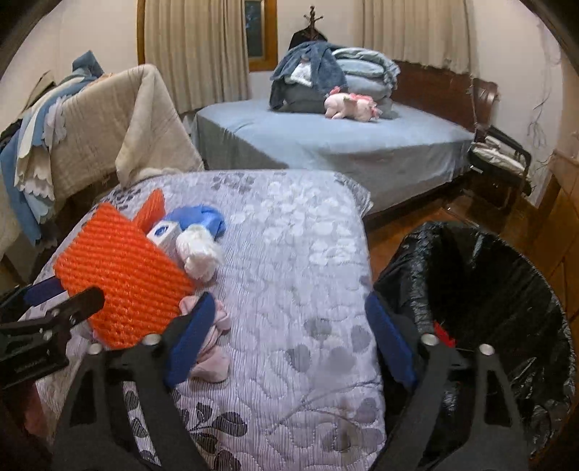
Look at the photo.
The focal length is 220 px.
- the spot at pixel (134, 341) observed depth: 5.0 inches
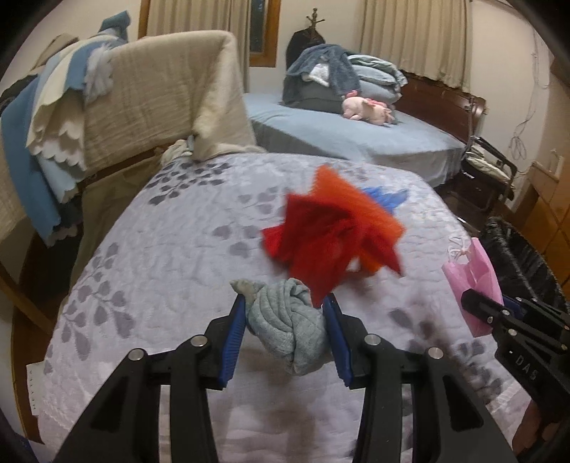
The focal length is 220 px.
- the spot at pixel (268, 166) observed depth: 15.1 inches
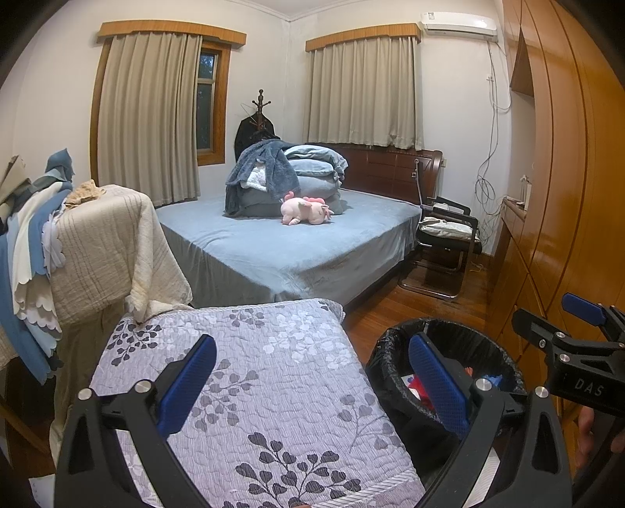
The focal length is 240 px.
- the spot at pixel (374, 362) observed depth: 16.7 inches
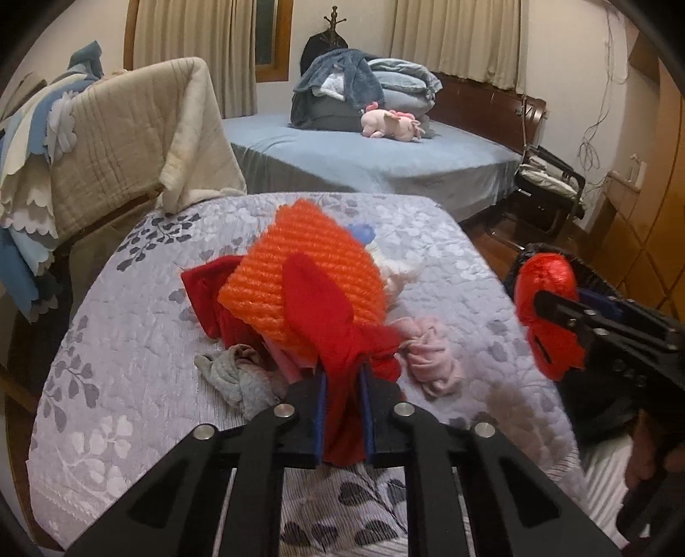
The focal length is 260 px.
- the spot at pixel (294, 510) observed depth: 4.9 inches
